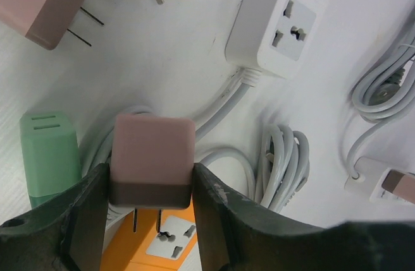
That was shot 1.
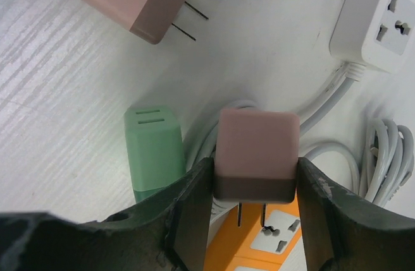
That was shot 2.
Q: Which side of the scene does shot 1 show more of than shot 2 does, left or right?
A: right
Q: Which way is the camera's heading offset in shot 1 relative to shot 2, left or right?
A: right
